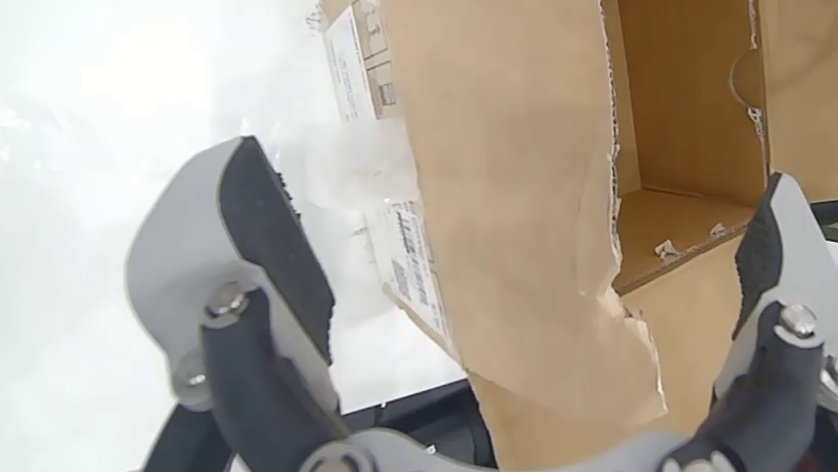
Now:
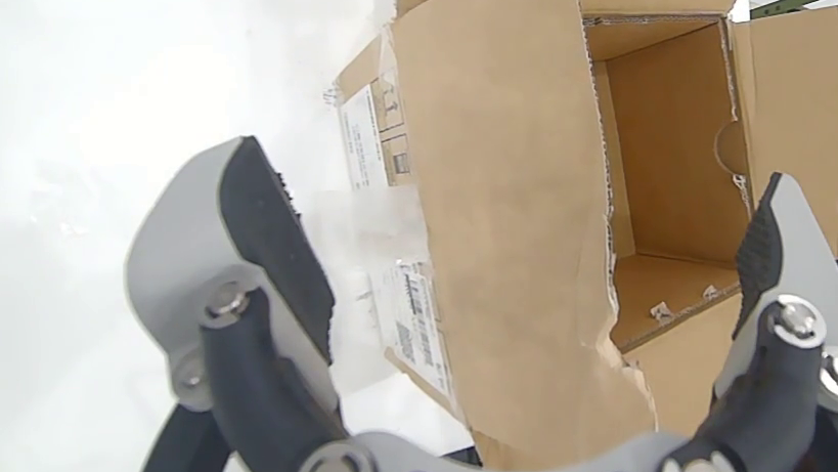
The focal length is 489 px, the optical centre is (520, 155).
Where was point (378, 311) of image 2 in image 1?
[373, 247]
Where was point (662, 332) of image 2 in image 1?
[667, 271]
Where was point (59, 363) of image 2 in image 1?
[47, 305]
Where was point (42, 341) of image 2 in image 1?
[27, 283]
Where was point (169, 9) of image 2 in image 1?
out of view
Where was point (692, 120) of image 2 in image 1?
[707, 48]
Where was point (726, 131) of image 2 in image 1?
[744, 61]
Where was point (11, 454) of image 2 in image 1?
[7, 394]
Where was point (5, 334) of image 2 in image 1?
out of view
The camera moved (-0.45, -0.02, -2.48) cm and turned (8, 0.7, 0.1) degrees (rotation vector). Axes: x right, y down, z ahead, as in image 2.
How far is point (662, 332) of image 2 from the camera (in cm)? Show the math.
In image 1: (667, 271)
Lens distortion: small
With the camera's turn undone = (667, 271) rotated by (-8, -0.7, -0.1) degrees = (667, 345)
Shift in y = 345 − 332 = 13 px
Pixels from centre = 345 − 155 = 190 px
Depth = (focal length × move down − pixels from centre × move ahead) / shift = (489 × (-0.02) − 190 × (-2.48)) / 13 = (-9.78 − (-471.2)) / 13 = 461.42 / 13 = 35.5 cm
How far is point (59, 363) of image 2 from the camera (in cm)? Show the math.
In image 1: (47, 305)
Lens distortion: too large to triangulate
Depth ≈ 29.0 cm
